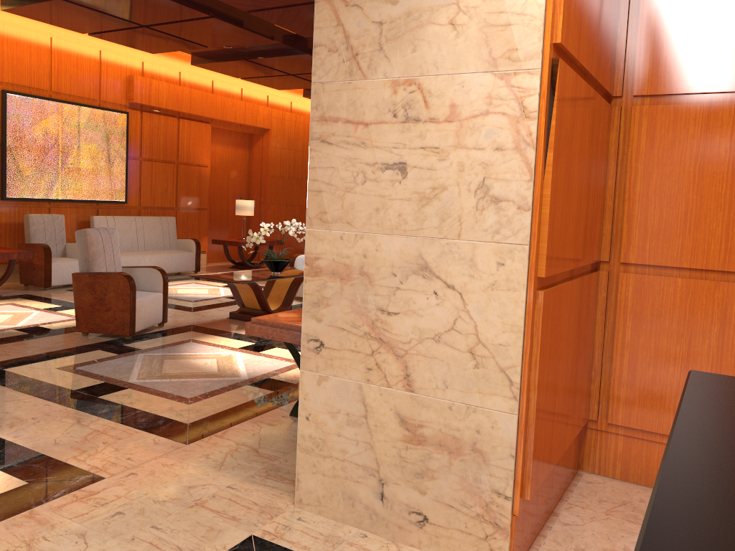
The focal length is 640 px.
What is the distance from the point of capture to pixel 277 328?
3657 millimetres

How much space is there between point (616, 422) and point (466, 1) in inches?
83.7

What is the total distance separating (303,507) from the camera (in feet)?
8.90

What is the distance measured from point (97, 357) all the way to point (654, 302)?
13.4 feet

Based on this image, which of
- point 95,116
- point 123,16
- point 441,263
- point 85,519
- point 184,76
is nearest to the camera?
point 441,263

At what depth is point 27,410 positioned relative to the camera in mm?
3774

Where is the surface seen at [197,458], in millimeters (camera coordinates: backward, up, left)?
(-3190, -1047, 855)

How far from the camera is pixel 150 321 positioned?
5.98 metres

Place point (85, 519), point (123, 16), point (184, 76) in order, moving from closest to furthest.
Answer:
point (85, 519)
point (123, 16)
point (184, 76)

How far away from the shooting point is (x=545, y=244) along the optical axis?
2.20 metres

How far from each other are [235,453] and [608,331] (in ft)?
6.52

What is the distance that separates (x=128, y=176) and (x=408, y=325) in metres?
8.90

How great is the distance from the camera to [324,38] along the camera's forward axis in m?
2.57

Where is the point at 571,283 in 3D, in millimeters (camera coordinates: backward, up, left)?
(-2595, -137, -833)

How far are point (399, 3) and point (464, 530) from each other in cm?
198

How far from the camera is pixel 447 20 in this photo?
7.55ft

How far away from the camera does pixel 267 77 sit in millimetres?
10315

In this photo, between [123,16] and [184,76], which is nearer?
[123,16]

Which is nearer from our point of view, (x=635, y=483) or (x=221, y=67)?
(x=635, y=483)

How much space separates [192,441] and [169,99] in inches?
332

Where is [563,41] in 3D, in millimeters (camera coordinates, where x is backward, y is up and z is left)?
(-2176, 712, -669)

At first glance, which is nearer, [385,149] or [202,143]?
[385,149]

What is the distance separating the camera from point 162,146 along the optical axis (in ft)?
35.4
